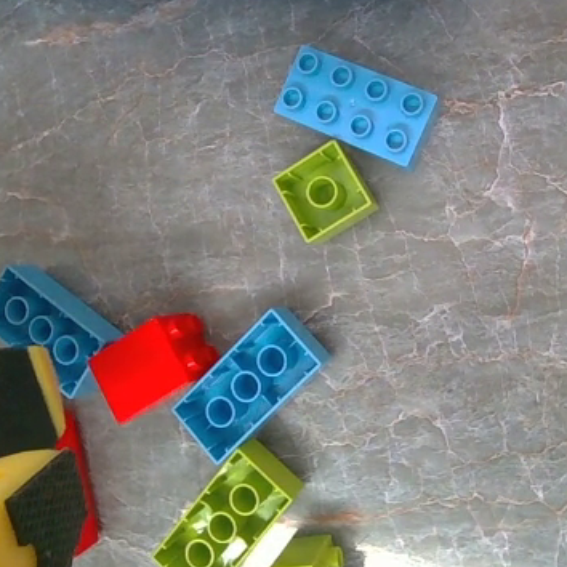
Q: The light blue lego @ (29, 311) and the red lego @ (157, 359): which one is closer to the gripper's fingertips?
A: the red lego
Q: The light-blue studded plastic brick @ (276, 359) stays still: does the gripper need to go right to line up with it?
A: no
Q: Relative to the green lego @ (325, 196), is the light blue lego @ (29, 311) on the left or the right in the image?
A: left
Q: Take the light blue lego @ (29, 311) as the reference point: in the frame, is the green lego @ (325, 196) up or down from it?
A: up
